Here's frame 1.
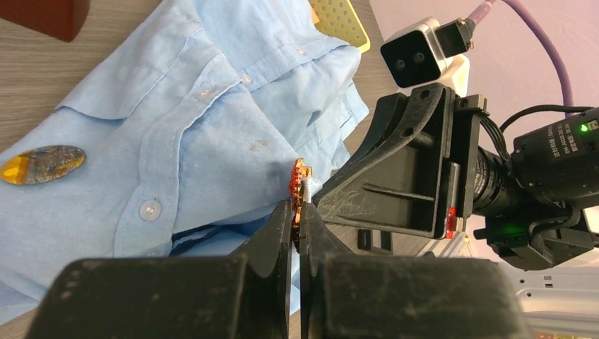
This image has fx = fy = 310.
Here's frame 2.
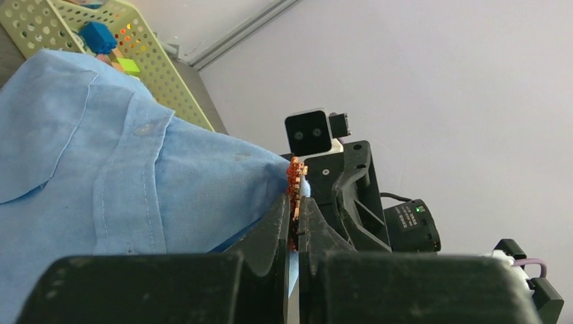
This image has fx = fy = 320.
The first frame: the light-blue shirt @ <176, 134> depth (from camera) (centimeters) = 19.3
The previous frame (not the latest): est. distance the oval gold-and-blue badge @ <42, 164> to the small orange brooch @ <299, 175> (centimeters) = 18.4
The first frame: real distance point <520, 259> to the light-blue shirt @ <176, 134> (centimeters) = 30.4
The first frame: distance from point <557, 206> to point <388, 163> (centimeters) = 16.5
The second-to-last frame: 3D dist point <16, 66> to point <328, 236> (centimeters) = 32.0
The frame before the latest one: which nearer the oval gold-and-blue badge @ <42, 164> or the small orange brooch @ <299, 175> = small orange brooch
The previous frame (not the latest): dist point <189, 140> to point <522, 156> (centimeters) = 24.0
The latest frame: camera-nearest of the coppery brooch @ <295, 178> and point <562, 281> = coppery brooch @ <295, 178>
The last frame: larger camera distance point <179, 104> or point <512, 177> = point <512, 177>
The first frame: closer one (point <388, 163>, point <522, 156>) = point <388, 163>
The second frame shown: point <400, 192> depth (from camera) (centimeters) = 77.2
